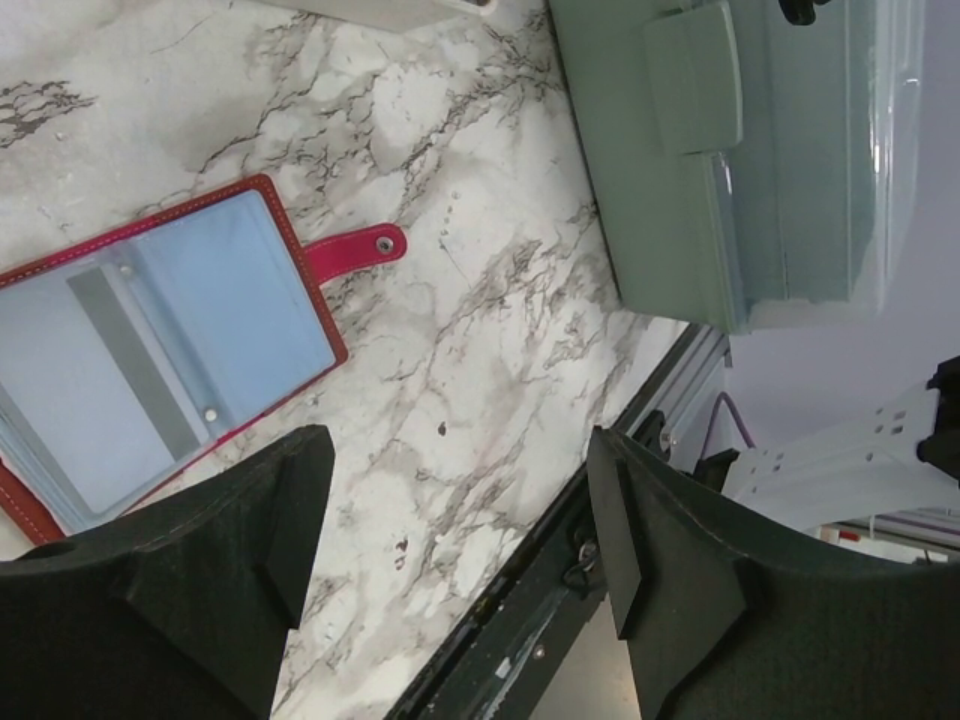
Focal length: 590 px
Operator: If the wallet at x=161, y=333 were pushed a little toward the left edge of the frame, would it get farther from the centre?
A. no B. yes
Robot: B.
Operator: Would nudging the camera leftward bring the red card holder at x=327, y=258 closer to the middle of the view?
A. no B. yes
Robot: B.
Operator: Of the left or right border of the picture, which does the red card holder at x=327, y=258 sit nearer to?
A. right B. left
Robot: B.
